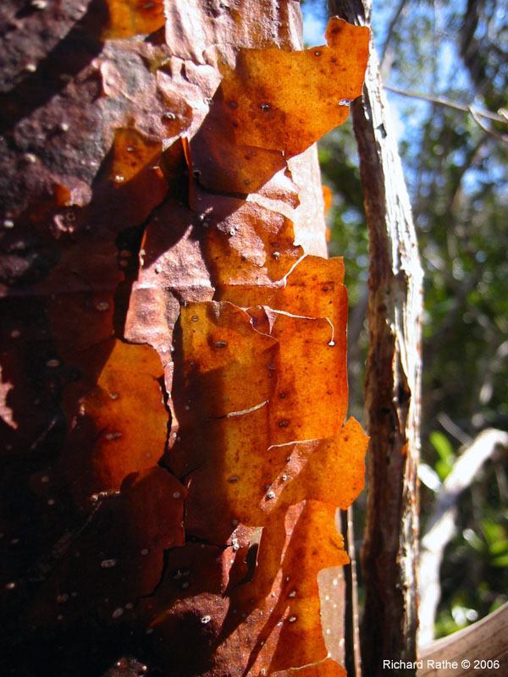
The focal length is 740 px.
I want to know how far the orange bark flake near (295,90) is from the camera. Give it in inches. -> 11.3in
